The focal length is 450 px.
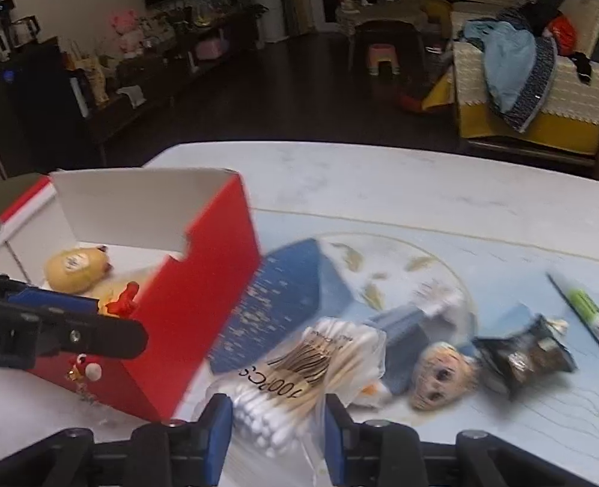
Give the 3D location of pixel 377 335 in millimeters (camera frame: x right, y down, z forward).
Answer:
(30, 34, 167)

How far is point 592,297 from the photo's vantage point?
0.371 m

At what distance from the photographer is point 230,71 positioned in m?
3.786

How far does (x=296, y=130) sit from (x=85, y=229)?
2.086m

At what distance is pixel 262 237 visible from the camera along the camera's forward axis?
0.506m

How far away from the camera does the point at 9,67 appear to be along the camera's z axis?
5.806ft

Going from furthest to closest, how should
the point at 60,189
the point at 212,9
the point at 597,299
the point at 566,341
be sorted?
the point at 212,9, the point at 60,189, the point at 597,299, the point at 566,341

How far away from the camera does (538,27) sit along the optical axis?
5.762 feet

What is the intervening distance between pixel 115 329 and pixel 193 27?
12.616 ft

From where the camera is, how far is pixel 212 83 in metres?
3.557

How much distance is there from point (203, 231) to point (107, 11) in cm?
314.3

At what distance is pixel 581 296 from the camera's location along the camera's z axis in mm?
352

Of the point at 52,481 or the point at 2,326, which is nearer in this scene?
the point at 52,481

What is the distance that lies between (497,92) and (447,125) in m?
0.713

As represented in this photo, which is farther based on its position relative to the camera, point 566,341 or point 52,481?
point 566,341

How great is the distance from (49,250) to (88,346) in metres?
0.422

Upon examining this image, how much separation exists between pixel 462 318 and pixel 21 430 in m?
0.393

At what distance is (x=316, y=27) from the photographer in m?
4.628

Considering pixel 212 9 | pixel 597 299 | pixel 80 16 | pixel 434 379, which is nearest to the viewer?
pixel 434 379

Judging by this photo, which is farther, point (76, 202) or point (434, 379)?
point (76, 202)

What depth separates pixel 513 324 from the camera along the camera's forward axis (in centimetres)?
36.2

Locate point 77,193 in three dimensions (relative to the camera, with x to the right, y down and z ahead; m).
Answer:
(-0.270, -0.067, 0.502)

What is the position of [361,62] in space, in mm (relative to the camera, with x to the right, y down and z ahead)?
(506, -1475, 3410)
